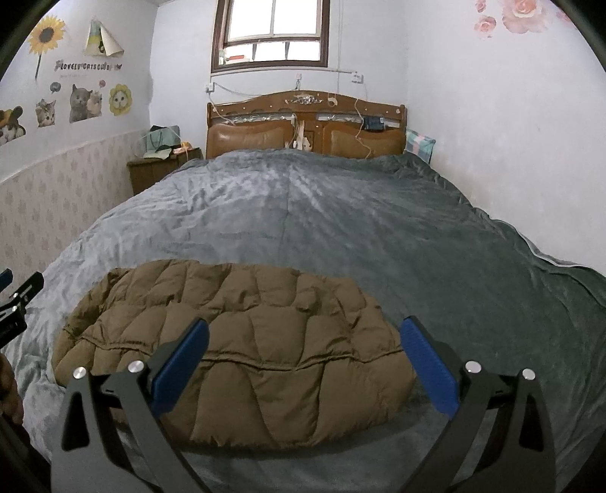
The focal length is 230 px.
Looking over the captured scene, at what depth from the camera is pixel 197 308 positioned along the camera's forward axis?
0.980ft

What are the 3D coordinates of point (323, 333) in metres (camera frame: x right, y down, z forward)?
(0.024, 0.102, 0.273)

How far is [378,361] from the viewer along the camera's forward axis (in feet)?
0.79

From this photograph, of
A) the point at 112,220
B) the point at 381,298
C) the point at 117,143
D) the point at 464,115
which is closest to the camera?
the point at 381,298

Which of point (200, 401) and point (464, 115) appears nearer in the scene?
point (200, 401)

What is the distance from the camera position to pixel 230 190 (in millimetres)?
1058

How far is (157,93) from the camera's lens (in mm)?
1624

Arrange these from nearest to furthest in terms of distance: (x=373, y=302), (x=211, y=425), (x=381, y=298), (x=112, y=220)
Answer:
(x=211, y=425) < (x=373, y=302) < (x=381, y=298) < (x=112, y=220)

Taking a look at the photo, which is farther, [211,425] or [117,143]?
[117,143]

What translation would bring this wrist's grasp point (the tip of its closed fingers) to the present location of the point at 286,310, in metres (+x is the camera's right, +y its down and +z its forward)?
(-0.024, 0.041, 0.169)

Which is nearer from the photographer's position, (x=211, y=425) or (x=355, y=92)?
(x=211, y=425)

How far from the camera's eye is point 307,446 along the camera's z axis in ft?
0.60

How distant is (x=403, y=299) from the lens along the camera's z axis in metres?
0.45

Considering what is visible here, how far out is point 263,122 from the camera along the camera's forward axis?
71.39 inches

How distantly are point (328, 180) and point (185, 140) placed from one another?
161.9 centimetres

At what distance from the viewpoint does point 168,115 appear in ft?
5.78

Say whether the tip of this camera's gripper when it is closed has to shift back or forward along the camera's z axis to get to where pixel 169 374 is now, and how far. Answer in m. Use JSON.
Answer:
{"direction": "back", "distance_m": 0.061}

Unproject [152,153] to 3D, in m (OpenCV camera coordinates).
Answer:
(-1.368, -0.873, 1.657)

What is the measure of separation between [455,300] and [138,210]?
3.755 ft

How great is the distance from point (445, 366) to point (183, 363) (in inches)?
4.04

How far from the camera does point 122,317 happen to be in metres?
0.26

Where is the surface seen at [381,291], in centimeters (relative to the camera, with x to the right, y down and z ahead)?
(16.6, 8.9, 47.7)

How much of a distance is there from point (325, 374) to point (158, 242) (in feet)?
2.06

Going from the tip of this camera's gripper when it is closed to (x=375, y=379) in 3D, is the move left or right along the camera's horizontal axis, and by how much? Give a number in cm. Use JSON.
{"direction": "right", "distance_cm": 7.8}

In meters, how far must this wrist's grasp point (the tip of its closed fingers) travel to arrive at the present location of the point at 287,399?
0.14

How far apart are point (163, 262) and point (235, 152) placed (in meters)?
1.46

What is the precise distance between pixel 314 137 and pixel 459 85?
1.25m
